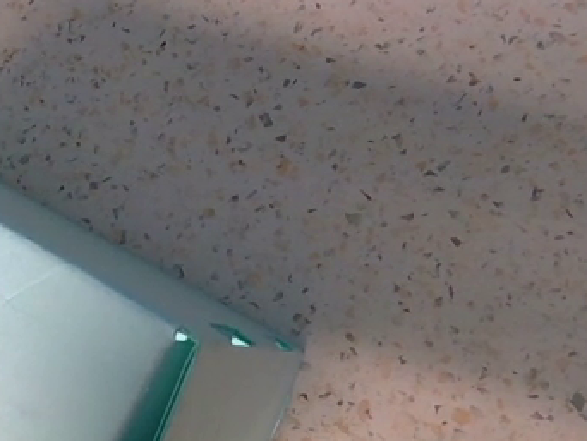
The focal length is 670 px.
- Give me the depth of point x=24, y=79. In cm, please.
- 22.5 centimetres
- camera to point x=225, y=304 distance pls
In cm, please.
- 19.1 centimetres
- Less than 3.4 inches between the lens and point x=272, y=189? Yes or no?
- no
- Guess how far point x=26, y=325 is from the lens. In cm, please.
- 9.6 centimetres
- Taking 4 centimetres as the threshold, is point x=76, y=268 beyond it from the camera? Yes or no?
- yes
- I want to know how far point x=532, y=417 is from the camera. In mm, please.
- 172 millimetres
